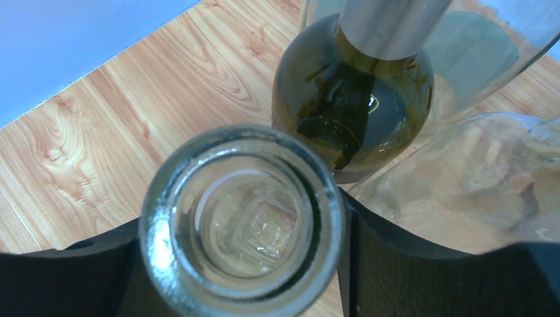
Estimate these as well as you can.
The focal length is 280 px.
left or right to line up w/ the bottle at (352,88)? Easy: right.
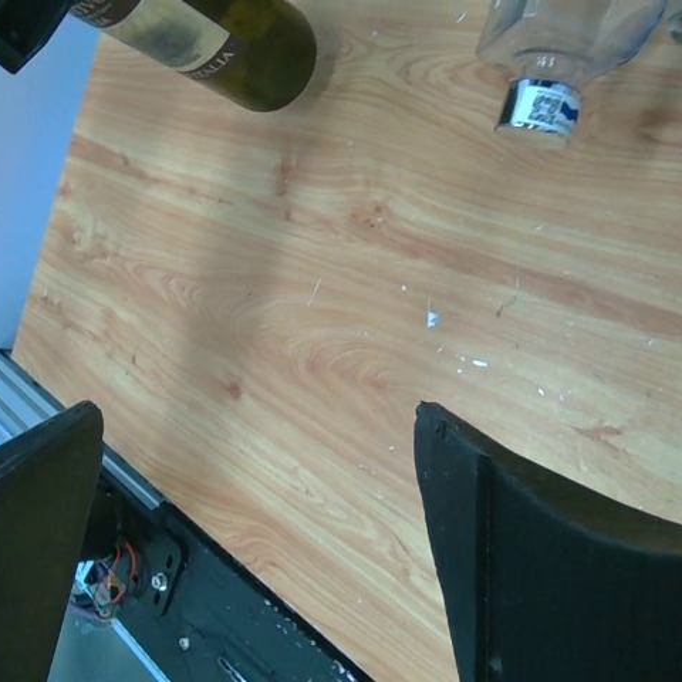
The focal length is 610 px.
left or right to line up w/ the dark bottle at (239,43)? Easy: left.
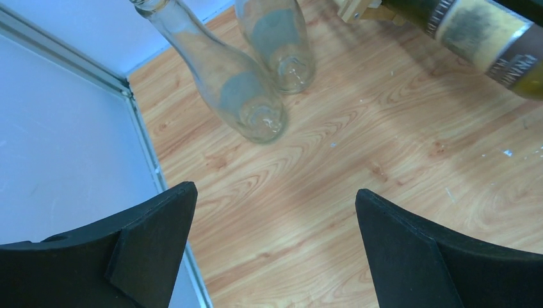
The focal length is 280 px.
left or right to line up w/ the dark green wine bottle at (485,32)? Easy: right.
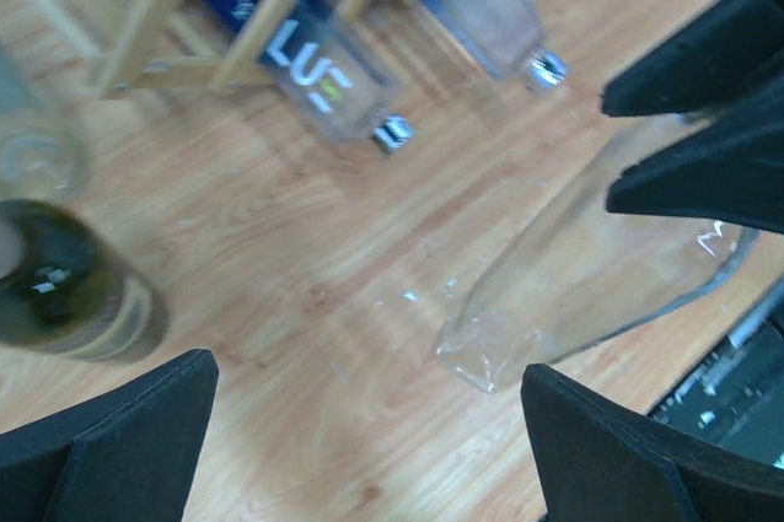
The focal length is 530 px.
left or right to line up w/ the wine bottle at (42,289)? Easy: left.
